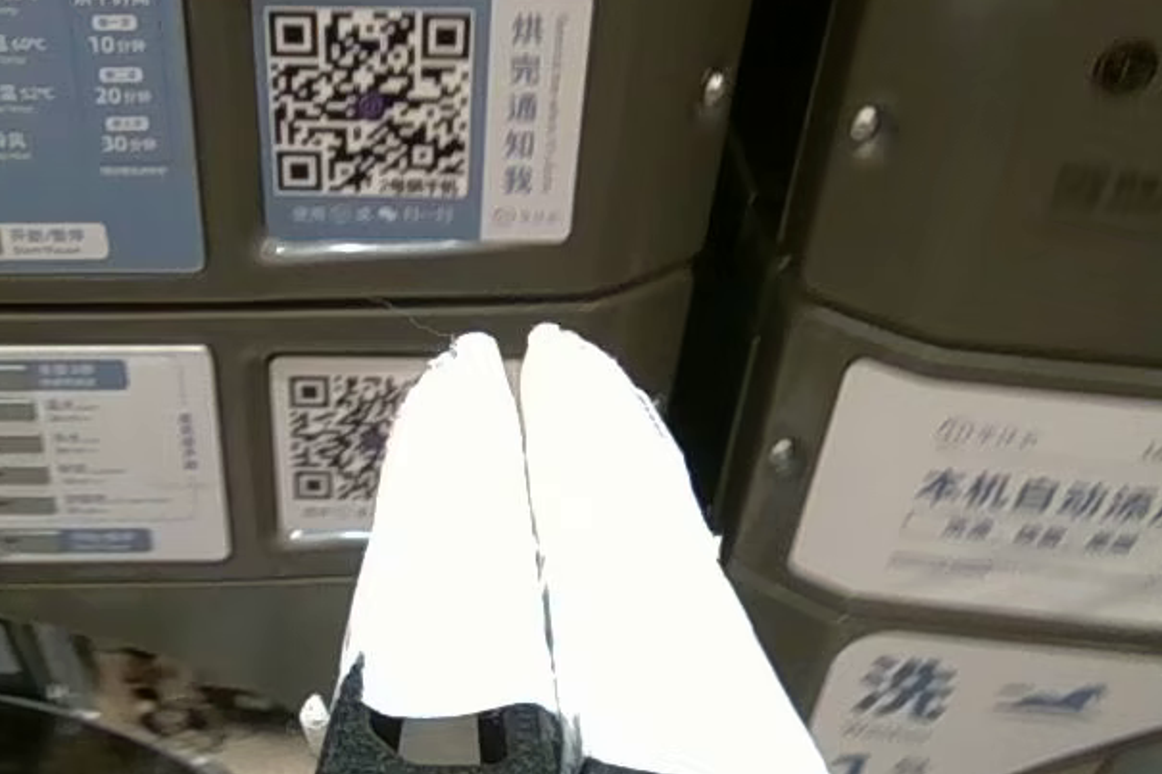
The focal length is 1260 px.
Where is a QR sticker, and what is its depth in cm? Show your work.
Pixel: (369, 62)
Edge pixels: (270, 100), (471, 104)
Size in the image = √((471 − 270)² + (104 − 100)²) = 201 px
True size ≈ 6.1 cm
Distance = focal length × true size / size in the image = 1260 × 6.1 / 201 = 38.2 cm
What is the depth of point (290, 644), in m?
0.536
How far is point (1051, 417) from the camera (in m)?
0.430
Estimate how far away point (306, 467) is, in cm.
47.4
